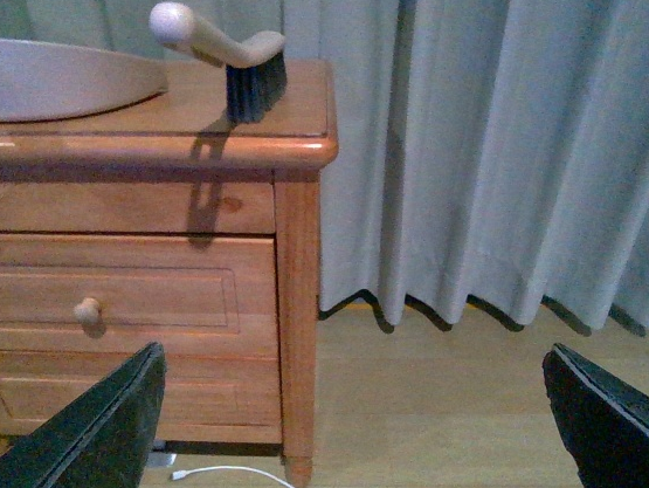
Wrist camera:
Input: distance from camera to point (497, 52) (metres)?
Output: That's 0.689 metres.
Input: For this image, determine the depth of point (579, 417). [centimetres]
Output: Depth: 8.9 centimetres.
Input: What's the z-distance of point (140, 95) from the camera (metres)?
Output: The camera is 0.451 metres from point (140, 95).
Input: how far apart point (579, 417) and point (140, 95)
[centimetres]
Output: About 46.4 centimetres.
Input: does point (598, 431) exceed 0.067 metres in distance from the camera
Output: Yes
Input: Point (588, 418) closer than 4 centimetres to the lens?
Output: No
